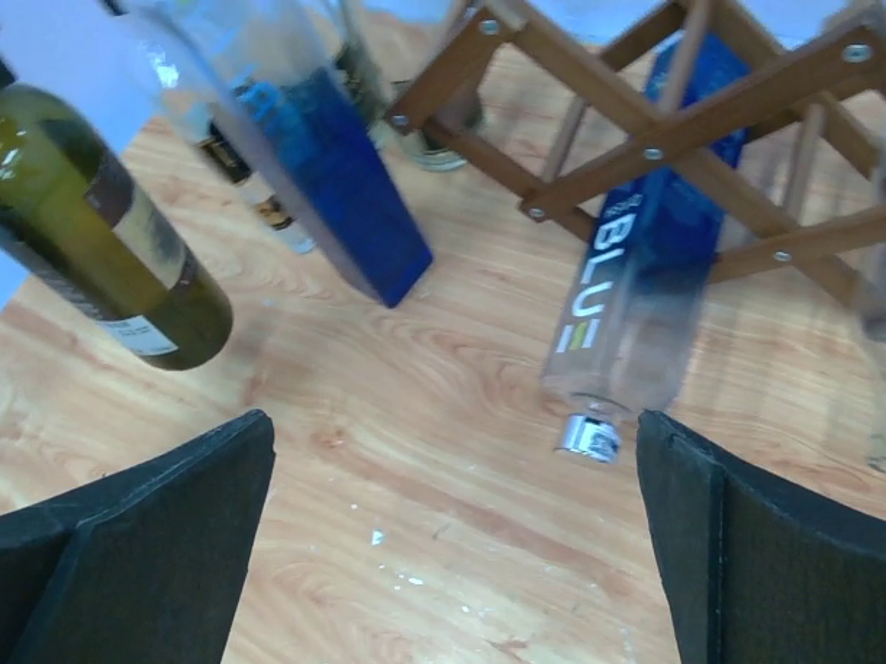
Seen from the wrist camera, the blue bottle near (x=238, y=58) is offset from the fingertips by 4.4 inches left.
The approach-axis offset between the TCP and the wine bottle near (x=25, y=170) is 6.3 inches.
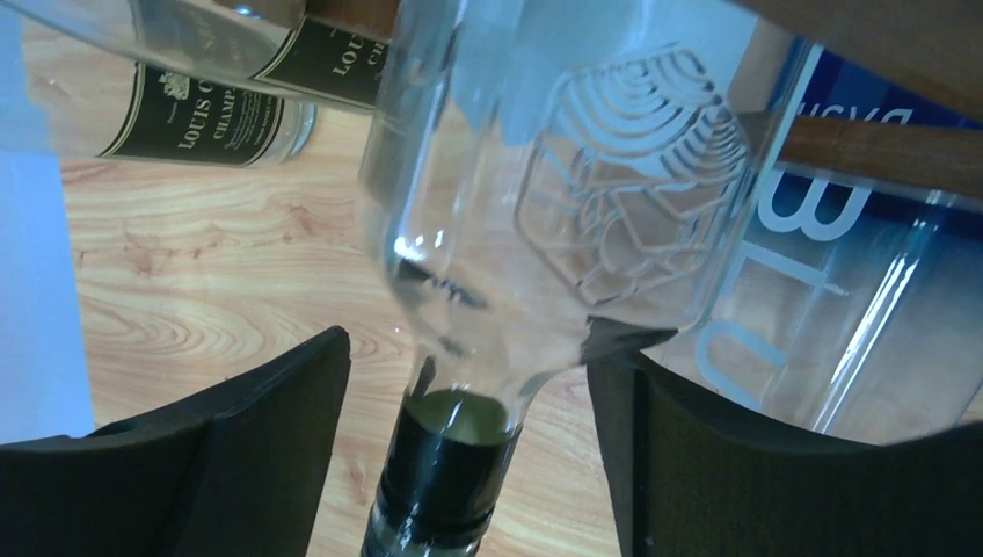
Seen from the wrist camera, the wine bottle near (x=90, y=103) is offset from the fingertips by 6.2 inches left.
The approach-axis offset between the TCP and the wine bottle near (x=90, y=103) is 4.0 inches.
